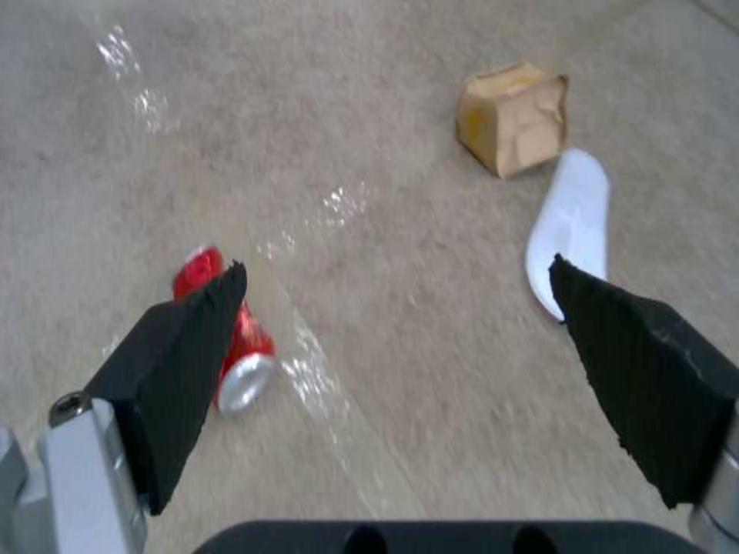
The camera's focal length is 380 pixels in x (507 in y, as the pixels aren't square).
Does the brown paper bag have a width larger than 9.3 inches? No
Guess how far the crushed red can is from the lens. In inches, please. 12.9 inches
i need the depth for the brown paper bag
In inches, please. 20.6 inches
